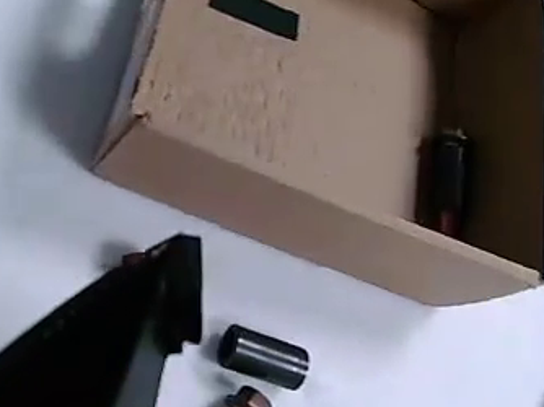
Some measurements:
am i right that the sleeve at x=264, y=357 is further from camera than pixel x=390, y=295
no
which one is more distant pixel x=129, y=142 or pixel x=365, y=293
pixel x=365, y=293
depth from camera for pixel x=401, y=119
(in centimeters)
39.2 cm
